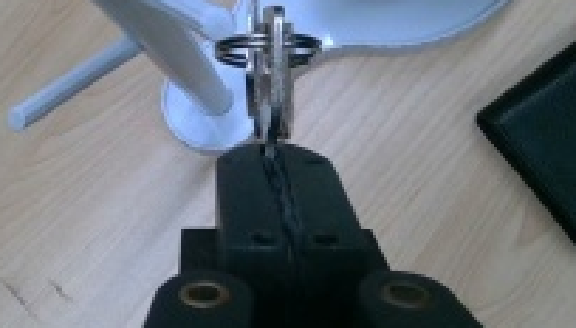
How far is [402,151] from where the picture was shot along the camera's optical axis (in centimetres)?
33.8

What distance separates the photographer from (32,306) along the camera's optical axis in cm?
33.2

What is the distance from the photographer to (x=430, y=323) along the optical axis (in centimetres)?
7.0

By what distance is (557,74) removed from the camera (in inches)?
12.77

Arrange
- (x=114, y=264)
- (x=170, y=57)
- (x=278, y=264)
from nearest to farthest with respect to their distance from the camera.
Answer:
(x=278, y=264) → (x=170, y=57) → (x=114, y=264)

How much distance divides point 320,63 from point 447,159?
0.085m

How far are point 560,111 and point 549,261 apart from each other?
0.076 m

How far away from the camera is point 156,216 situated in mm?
336

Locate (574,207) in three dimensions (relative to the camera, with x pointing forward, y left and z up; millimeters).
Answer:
(317, -137, -21)

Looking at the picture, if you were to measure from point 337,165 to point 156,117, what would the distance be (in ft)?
0.341

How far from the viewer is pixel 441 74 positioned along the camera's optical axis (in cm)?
34.2

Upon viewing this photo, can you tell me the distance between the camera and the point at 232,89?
0.330 meters

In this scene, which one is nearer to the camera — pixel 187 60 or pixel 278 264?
pixel 278 264

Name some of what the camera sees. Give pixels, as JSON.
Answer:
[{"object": "keys", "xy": [269, 77]}]

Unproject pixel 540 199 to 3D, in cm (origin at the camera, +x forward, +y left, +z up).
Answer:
(32.9, -12.6, -1.8)

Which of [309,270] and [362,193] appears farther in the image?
[362,193]

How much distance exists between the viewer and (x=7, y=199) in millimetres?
338

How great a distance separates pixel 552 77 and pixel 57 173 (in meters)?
0.267
